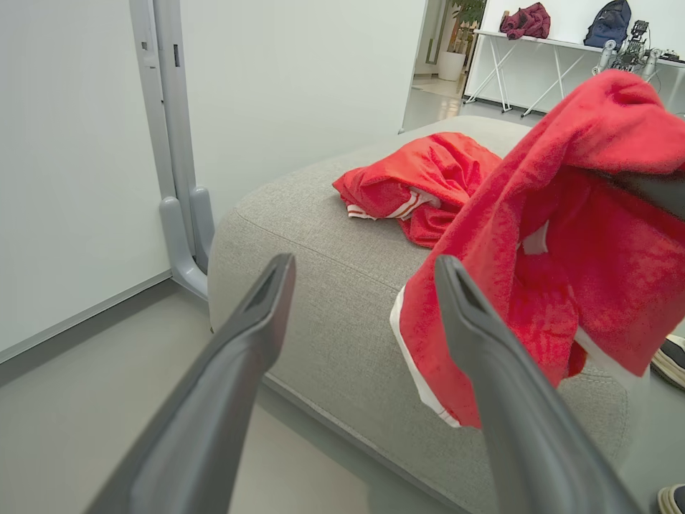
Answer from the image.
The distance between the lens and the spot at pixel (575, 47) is 306.3 cm.
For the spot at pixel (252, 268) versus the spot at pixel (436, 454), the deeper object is the spot at pixel (252, 268).
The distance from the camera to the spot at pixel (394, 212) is 39.1 cm.
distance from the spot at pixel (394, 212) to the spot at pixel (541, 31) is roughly 389.3 cm
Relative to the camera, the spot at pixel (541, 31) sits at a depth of 311.8 cm.
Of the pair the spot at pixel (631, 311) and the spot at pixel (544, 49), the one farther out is the spot at pixel (544, 49).
